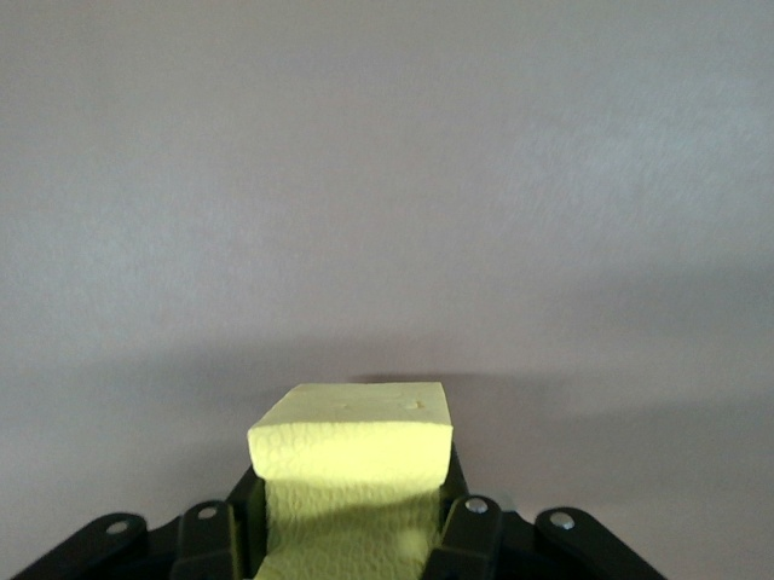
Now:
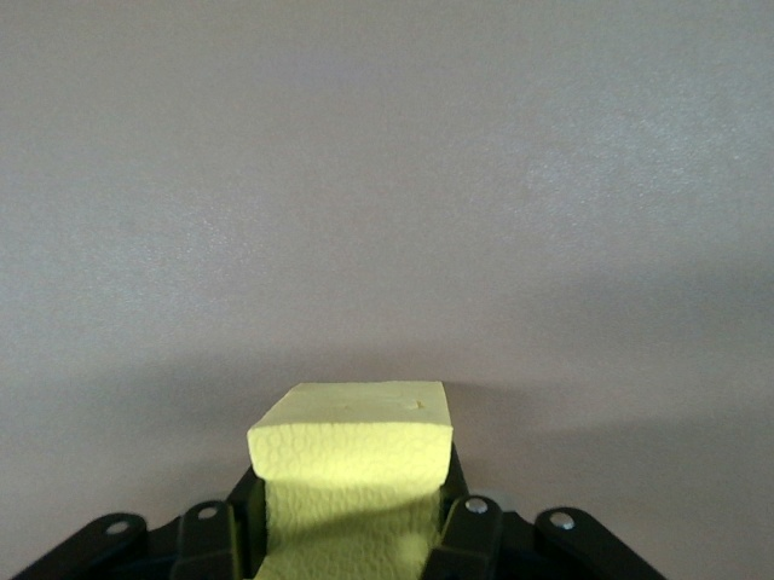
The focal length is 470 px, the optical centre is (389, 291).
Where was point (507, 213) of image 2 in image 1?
[486, 327]
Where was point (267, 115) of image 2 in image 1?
[280, 232]
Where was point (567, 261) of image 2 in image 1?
[537, 371]
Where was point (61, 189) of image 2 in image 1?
[99, 285]
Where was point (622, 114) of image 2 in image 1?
[588, 247]
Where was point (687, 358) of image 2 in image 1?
[638, 459]
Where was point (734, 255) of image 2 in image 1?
[681, 373]
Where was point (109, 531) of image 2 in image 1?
on the gripper
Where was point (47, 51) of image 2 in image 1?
[91, 166]
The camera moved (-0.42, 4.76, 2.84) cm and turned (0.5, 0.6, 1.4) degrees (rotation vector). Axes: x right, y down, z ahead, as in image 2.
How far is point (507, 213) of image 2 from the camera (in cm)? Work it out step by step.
In image 1: (486, 327)
Lens distortion: small
Without the rotation = (486, 327) rotated by (-0.5, -0.6, -1.4) degrees = (482, 329)
Parallax in y = 329 − 213 = 116 px
Pixels from centre = 329 − 291 = 38 px
Depth = (focal length × move down − pixels from centre × move ahead) ÷ parallax = (470 × 4.76 − 38 × 2.84) ÷ 116 = (2237.2 − 107.92) ÷ 116 = 2129.28 ÷ 116 = 18.4 cm
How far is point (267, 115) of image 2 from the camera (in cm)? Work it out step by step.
In image 1: (280, 232)
Lens distortion: small
Without the rotation = (280, 232) rotated by (-0.5, -0.6, -1.4) degrees = (274, 239)
Parallax in y = 239 − 115 = 124 px
Pixels from centre = 239 − 291 = -52 px
Depth = (focal length × move down − pixels from centre × move ahead) ÷ parallax = (470 × 4.76 − (-52) × 2.84) ÷ 124 = (2237.2 − (-147.68)) ÷ 124 = 2384.88 ÷ 124 = 19.2 cm
